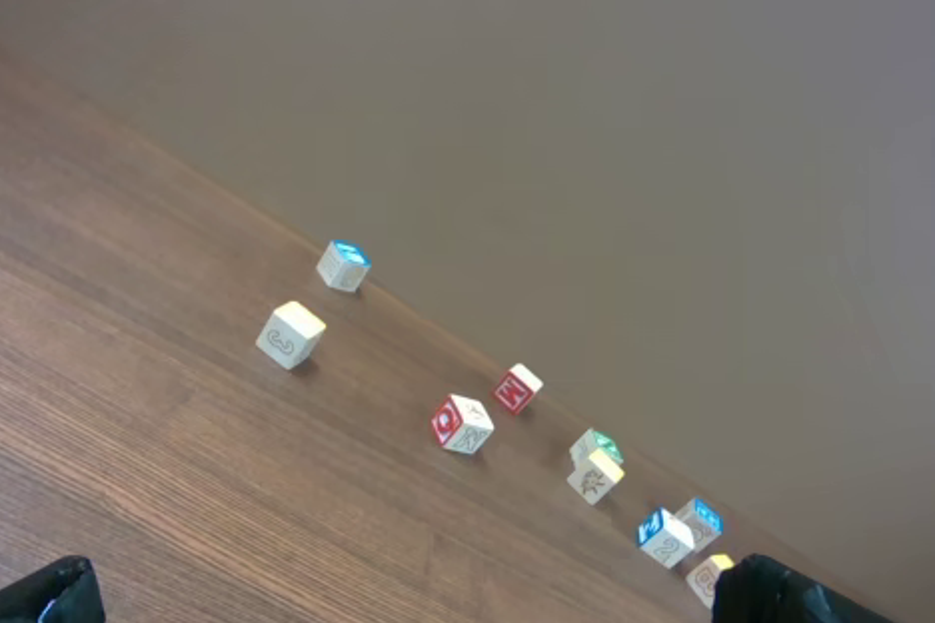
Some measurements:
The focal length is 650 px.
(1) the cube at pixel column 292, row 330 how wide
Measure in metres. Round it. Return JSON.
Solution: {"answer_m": 0.03}
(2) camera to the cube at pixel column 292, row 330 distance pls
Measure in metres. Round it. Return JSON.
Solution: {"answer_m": 0.42}
